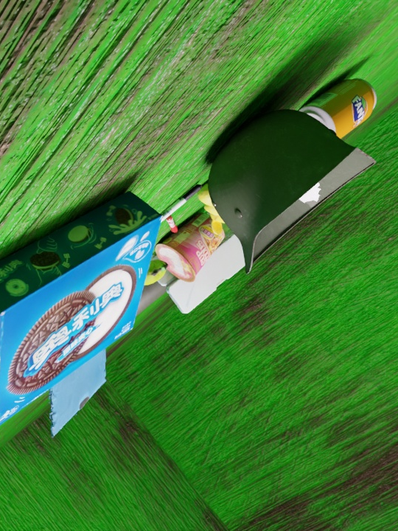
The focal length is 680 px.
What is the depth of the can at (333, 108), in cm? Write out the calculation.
Opposite edges: (299, 110), (376, 97)
Real size ≈ 13.3 cm
Size in pixels = √((376 − 299)² + (110 − 97)²) = 78 px
Depth = focal length × real size ÷ size in pixels = 680 × 13.3 ÷ 78 = 115.9 cm
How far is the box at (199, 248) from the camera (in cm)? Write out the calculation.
Opposite edges: (166, 292), (235, 236)
Real size ≈ 17.7 cm
Size in pixels = √((235 − 166)² + (292 − 236)²) = 89 px
Depth = focal length × real size ÷ size in pixels = 680 × 17.7 ÷ 89 = 135.2 cm
